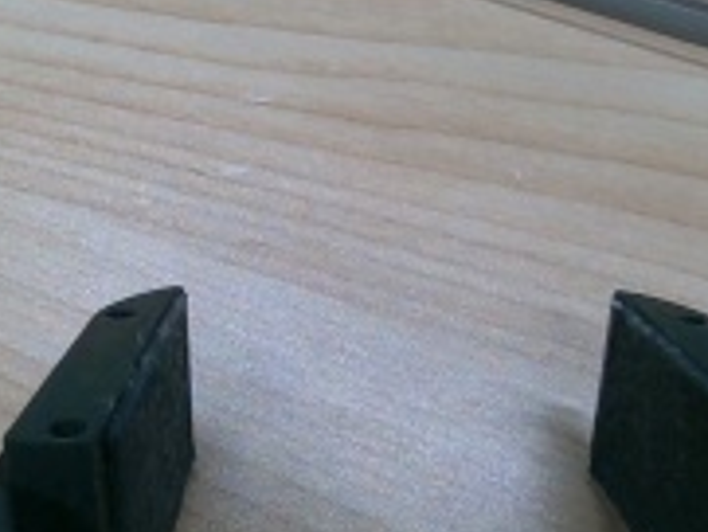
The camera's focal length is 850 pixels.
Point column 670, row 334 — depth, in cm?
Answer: 8.0 cm
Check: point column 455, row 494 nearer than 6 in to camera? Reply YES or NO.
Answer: YES
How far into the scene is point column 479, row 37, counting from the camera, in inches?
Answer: 5.8 in
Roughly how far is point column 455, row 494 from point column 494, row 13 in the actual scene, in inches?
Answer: 3.4 in
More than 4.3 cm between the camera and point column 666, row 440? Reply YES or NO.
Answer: YES
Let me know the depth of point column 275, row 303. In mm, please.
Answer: 117 mm
